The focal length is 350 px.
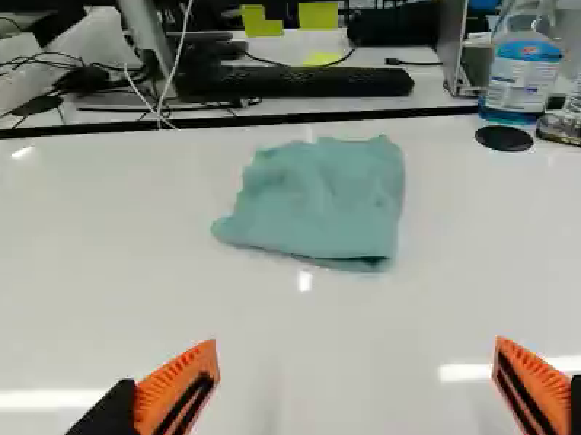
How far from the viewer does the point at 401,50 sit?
916mm

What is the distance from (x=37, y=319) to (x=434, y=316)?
348 millimetres

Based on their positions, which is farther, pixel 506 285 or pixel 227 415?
pixel 506 285

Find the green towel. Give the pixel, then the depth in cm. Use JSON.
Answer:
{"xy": [319, 201], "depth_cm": 40.7}

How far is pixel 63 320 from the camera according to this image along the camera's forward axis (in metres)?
0.326

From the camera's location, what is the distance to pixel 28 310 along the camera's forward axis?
33.9 centimetres

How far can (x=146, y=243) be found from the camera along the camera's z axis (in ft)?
1.346

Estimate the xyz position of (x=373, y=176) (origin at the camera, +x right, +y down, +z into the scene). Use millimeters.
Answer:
(106, -52, 443)

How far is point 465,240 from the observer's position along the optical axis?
1.177 feet

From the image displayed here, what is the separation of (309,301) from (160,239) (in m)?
0.193

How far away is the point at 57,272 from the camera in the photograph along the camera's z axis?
0.378 m

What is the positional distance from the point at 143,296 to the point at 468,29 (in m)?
0.924

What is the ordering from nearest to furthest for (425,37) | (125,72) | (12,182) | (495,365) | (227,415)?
(495,365) < (227,415) < (12,182) < (125,72) < (425,37)

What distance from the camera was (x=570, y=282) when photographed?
0.293 meters

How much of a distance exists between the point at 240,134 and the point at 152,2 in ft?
0.811

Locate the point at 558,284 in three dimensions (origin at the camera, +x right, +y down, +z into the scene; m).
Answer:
(0.260, 0.062, 0.293)

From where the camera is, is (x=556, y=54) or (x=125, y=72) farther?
(x=125, y=72)

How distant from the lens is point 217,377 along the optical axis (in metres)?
0.186
